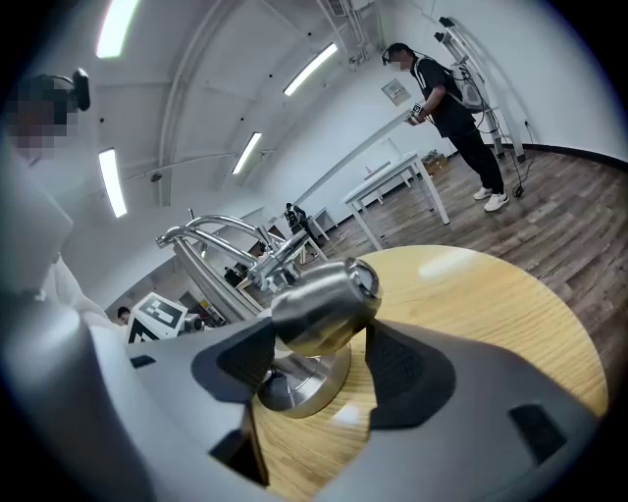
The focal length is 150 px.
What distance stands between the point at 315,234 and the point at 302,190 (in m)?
1.456

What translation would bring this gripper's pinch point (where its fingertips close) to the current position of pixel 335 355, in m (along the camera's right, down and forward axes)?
(0.028, 0.061, 0.028)

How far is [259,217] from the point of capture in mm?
5770

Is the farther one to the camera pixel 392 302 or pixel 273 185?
pixel 273 185

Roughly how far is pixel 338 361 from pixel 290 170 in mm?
4782

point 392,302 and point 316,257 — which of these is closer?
point 392,302

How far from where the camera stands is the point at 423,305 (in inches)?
5.49

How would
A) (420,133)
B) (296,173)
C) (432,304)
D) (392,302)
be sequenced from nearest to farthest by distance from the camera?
(432,304) < (392,302) < (420,133) < (296,173)

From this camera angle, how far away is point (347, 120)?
9.398 ft

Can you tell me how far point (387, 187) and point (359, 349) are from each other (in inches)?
162.28

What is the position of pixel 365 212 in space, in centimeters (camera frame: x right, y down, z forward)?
(66.7, -46.4, 186.7)

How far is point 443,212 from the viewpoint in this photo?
43.83 inches

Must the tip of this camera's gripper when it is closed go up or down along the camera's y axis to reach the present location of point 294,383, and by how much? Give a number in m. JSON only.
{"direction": "down", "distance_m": 0.100}

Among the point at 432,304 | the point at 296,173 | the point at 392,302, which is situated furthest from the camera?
the point at 296,173

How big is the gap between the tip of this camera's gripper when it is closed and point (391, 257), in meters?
0.215

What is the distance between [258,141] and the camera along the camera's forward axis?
3.309 m

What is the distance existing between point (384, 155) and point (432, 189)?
2652 mm

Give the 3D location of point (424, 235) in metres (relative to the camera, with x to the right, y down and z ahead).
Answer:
(1.110, -0.117, 1.300)

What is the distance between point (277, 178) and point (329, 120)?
236.7cm

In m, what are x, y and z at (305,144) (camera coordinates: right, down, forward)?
(-0.253, -2.818, 3.573)

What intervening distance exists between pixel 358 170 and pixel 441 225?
288.4 cm

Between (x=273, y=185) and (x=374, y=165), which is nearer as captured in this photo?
(x=374, y=165)

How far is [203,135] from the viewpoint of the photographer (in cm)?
207.5

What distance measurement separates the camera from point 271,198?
502.0cm

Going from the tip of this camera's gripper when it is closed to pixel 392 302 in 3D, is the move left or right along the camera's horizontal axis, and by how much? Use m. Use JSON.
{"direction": "right", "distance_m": 0.110}

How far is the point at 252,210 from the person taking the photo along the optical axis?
15.656ft

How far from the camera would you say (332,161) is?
3612 millimetres
